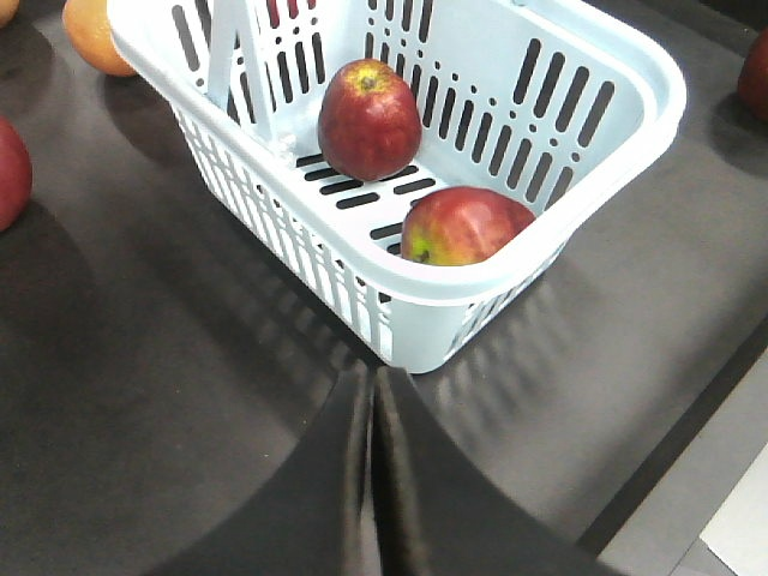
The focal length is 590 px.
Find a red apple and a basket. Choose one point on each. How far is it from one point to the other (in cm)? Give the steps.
Red apple: at (369, 125), depth ≈ 39.5 cm
Basket: at (547, 101), depth ≈ 36.4 cm
Offset across the image ≈ 10.9 cm
Depth offset = 39.5 - 36.4 = 3.1 cm
Distance = sqrt(offset across the image^2 + depth offset^2) = sqrt(10.9^2 + 3.1^2) = 11.3 cm
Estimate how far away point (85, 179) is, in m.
0.446
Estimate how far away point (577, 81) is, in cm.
34.3
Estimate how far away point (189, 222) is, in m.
0.424
